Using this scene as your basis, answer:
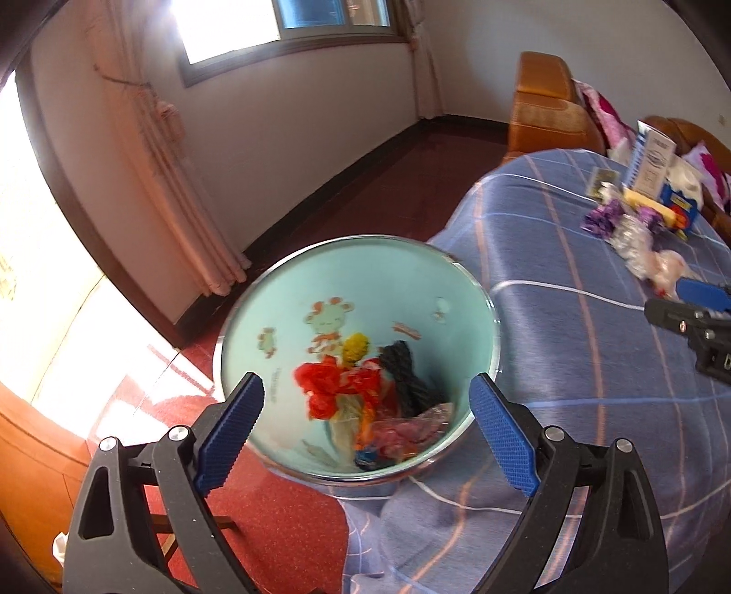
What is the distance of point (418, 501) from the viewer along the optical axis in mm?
196

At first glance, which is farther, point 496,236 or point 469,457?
point 496,236

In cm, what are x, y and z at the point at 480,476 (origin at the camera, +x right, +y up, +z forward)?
(8.3, -12.7, 16.3)

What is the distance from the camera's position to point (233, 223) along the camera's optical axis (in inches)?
41.11

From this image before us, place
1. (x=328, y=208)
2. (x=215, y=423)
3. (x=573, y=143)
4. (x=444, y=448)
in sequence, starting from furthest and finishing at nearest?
(x=328, y=208), (x=573, y=143), (x=444, y=448), (x=215, y=423)

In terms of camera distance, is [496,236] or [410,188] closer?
[496,236]

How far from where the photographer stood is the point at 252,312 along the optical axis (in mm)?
250

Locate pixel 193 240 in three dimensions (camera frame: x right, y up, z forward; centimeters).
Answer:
(-56.6, 19.6, 79.0)

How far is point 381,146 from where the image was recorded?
1.758 metres

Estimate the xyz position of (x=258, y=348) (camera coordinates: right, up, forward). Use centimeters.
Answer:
(-10.5, -4.7, 26.1)

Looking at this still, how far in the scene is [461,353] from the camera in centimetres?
26.3

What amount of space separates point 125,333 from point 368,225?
1350 millimetres

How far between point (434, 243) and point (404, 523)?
12.49 inches

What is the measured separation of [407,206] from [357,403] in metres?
1.245

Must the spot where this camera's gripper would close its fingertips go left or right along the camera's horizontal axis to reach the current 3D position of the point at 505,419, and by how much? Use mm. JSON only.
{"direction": "right", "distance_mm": 44}

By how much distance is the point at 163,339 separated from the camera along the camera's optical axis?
954 millimetres

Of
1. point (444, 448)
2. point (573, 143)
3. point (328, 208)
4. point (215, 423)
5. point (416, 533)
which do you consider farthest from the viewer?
point (328, 208)

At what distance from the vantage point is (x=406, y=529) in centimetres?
18.8

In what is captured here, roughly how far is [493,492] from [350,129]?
1.728 meters

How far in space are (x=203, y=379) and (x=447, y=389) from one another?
0.918 m

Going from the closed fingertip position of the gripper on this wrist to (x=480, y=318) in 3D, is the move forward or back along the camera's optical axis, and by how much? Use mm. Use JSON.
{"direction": "forward", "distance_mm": 78}

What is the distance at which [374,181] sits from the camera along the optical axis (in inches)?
64.31

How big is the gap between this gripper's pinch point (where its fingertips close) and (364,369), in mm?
199

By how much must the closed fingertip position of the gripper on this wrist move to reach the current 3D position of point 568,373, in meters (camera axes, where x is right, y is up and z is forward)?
(0.128, -0.012, 0.010)

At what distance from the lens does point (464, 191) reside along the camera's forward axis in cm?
145.3

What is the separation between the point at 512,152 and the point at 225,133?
3.631ft
